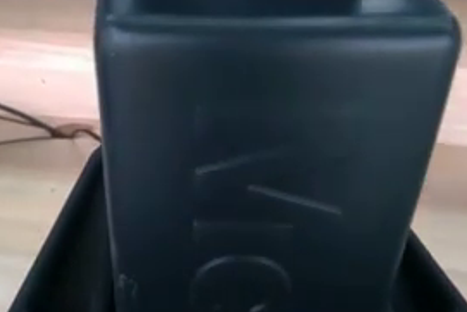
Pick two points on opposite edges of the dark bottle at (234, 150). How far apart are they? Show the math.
Real size ≈ 3.5 cm
Opposite edges: (104, 150), (431, 150)
Size in pixels = 431 - 104 = 327 px
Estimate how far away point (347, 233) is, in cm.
6.7
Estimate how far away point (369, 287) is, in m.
0.071
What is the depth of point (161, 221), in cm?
6.6
